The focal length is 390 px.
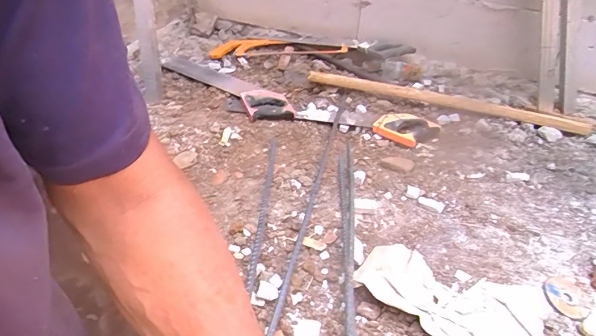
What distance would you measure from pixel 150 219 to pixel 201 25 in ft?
3.930

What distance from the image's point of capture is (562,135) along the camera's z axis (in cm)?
95.7

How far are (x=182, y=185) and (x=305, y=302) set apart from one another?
0.397 meters

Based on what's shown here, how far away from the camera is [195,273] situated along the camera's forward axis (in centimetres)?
27.4

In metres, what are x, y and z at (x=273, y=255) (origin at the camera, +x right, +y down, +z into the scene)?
(-0.042, 0.157, 0.697)

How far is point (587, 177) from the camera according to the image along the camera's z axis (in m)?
0.851

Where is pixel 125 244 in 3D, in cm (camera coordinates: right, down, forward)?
(-11.8, 5.3, 27.5)

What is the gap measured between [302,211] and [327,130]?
287 millimetres

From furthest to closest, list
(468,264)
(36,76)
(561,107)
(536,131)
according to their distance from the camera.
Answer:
1. (561,107)
2. (536,131)
3. (468,264)
4. (36,76)

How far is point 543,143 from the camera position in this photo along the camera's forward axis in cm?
94.4

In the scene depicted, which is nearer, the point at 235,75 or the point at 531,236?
the point at 531,236

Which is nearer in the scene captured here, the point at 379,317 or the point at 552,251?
the point at 379,317

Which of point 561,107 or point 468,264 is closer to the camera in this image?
point 468,264

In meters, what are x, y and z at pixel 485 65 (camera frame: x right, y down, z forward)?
(0.555, -0.303, 1.109)

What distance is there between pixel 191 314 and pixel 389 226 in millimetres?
543

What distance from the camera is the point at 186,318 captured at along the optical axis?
269 millimetres

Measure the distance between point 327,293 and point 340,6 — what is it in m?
0.909

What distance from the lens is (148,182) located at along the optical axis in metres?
0.277

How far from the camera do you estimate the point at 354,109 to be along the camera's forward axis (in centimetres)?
104.1

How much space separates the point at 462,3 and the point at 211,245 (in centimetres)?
106.5

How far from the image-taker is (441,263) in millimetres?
670

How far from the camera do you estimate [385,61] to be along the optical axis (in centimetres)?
115.5

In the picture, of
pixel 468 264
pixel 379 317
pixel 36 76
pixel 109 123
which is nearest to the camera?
pixel 36 76
